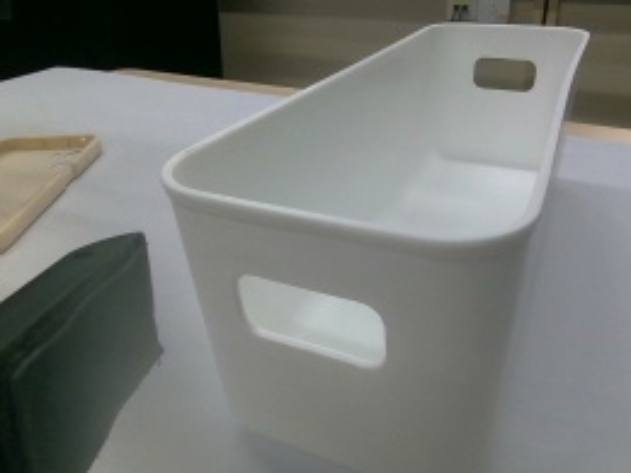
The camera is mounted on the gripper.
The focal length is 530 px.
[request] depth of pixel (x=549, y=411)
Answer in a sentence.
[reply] From where the picture was taken, pixel (x=549, y=411) is about 18.9 cm away.
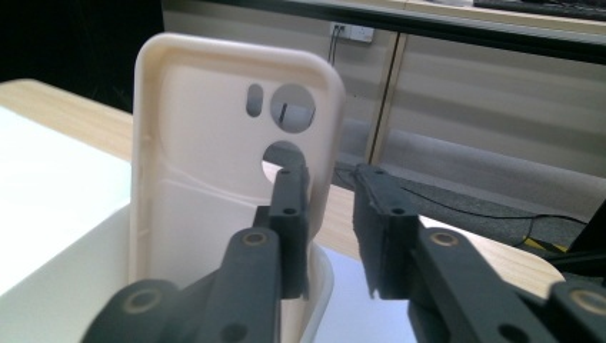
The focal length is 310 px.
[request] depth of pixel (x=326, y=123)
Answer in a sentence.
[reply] From where the picture was taken, pixel (x=326, y=123) is about 10.4 cm away.
